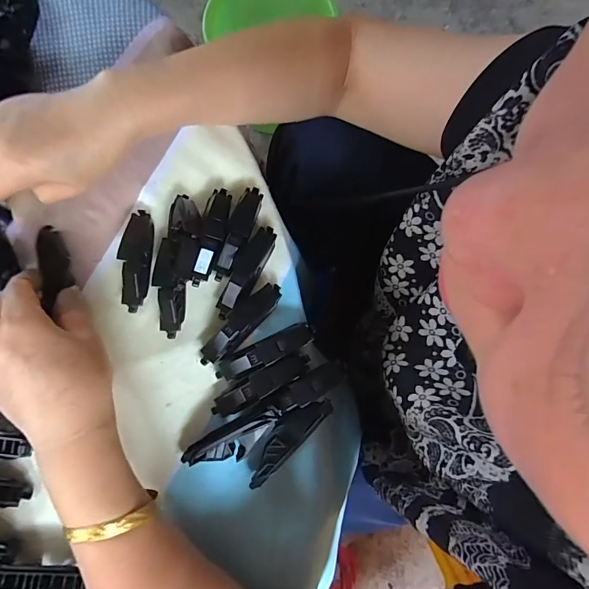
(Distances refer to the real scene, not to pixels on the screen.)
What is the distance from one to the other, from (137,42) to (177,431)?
340mm

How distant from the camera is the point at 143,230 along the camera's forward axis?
0.318 metres

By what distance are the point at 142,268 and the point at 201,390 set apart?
108mm

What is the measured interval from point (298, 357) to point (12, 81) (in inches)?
13.21

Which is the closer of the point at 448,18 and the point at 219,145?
the point at 219,145

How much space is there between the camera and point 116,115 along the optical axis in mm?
272

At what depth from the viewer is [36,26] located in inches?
14.23

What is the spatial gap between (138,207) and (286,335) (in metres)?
0.165

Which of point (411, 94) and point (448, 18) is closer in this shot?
point (411, 94)

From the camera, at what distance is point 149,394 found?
0.972 ft

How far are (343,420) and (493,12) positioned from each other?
4.984ft

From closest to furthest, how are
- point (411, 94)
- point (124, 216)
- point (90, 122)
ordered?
1. point (90, 122)
2. point (411, 94)
3. point (124, 216)

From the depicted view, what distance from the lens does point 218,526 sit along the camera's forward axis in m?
0.278

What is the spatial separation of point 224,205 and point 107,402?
0.174 meters

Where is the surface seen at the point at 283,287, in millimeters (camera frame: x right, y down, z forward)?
(-9, -6, 317)

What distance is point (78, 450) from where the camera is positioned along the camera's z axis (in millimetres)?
222

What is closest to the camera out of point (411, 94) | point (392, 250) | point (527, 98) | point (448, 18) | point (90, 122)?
point (527, 98)

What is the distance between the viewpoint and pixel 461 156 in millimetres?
264

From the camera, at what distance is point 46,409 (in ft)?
0.737

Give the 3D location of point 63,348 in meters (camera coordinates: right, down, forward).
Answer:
(-0.142, 0.033, 0.238)

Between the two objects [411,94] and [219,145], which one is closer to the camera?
[411,94]

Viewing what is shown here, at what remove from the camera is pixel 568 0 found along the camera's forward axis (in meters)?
1.266

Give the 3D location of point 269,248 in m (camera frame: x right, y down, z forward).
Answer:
(-0.020, -0.037, 0.314)
